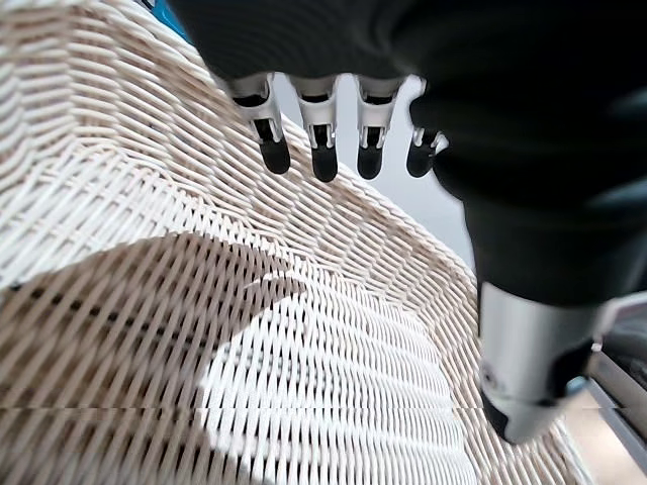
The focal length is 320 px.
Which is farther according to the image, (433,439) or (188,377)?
(433,439)

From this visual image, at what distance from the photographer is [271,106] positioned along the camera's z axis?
118mm

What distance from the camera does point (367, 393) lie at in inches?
7.91

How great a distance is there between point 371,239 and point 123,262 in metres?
0.166

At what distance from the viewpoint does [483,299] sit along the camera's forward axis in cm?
6.8

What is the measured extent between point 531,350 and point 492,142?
41 millimetres

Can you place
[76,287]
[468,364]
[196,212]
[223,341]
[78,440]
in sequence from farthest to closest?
[468,364]
[196,212]
[223,341]
[76,287]
[78,440]

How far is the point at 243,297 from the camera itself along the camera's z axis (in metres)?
0.184

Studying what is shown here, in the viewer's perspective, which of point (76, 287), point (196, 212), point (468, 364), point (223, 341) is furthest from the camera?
point (468, 364)

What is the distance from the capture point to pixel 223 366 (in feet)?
0.497

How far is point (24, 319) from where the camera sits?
110mm

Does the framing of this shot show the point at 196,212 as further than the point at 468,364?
No

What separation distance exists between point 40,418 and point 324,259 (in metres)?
0.181

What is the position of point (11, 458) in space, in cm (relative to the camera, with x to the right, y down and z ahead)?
(-9.2, 5.7, 8.9)

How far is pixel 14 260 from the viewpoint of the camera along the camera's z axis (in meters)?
0.119

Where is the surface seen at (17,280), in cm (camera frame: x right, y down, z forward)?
(-11.5, 0.7, 11.6)

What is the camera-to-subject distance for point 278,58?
7.2 centimetres

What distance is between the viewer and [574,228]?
0.050 metres

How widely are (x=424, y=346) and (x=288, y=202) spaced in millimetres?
169

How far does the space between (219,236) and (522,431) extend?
17.7 cm

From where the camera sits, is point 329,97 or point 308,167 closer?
point 329,97

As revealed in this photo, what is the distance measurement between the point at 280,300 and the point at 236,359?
51 mm

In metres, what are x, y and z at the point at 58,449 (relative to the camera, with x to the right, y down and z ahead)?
(-0.084, 0.058, 0.097)
